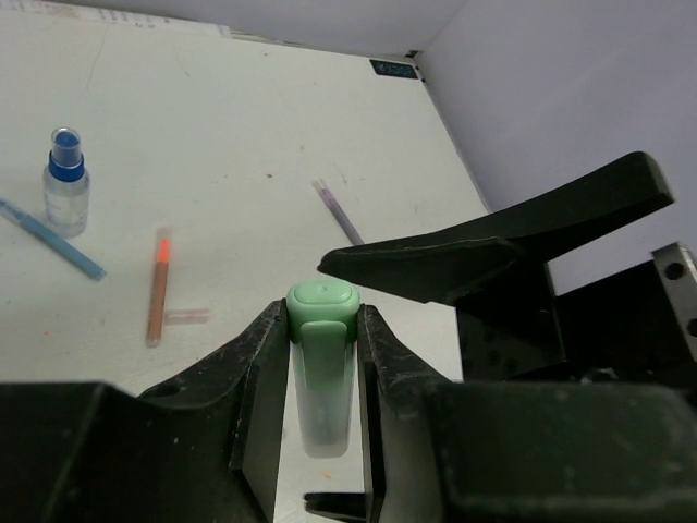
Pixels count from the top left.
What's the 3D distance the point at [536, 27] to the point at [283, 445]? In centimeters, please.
I'd say 71.2 cm.
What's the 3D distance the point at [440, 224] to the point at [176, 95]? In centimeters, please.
I'd say 40.7 cm.
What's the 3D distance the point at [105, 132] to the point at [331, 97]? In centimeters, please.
I'd say 32.9 cm.
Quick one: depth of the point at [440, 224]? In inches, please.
I'd say 26.0 in.
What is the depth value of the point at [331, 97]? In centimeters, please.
Estimated at 64.5 cm.
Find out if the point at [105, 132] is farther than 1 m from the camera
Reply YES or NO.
NO
